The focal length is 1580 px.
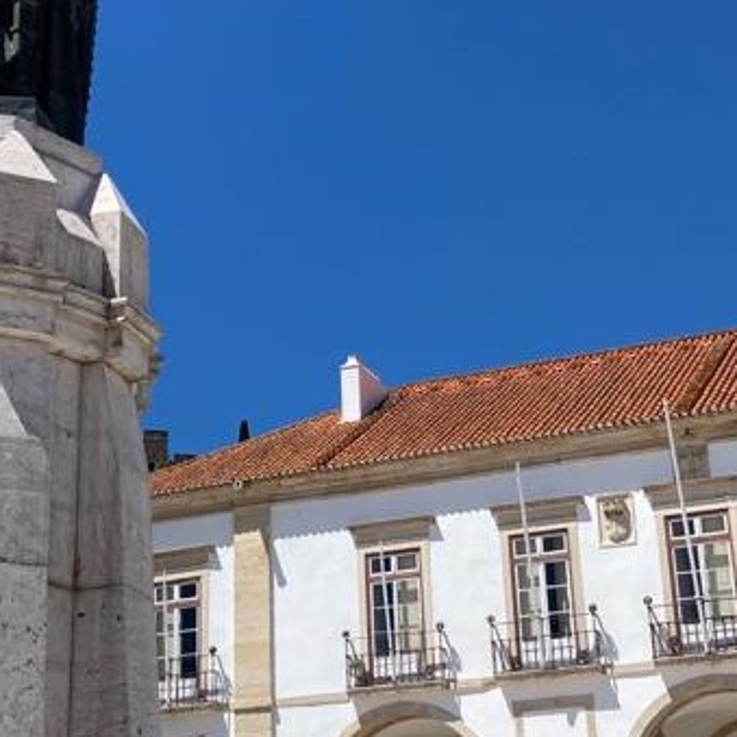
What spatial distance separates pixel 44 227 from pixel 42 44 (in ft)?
4.99

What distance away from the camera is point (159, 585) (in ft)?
82.3

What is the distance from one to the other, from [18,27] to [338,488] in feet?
55.9

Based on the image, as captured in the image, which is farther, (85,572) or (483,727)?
(483,727)

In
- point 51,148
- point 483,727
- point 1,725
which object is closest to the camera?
point 1,725

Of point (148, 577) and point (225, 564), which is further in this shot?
point (225, 564)

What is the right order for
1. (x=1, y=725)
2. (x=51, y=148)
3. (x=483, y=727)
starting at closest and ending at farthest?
(x=1, y=725) < (x=51, y=148) < (x=483, y=727)

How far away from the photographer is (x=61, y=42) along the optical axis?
323 inches

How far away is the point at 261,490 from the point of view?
978 inches

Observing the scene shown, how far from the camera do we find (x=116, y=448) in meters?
6.96

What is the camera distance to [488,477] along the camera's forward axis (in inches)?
936

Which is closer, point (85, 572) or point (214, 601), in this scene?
point (85, 572)

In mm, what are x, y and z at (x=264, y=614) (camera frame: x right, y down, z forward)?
(-1624, 3817, 24312)

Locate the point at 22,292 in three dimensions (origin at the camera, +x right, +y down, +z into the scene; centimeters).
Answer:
(-150, -33, 679)

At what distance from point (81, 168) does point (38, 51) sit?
0.81 meters

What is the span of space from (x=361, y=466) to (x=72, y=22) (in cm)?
1645

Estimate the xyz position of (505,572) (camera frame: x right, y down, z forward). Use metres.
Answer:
(2.00, 3.01, 23.22)

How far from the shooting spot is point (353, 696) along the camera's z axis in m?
23.4

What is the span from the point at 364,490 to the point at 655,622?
16.3 ft

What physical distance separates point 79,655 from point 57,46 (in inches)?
130

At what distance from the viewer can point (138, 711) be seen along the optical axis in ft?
21.6

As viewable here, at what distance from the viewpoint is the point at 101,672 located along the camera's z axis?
6.58 metres

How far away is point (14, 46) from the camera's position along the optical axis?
25.8ft
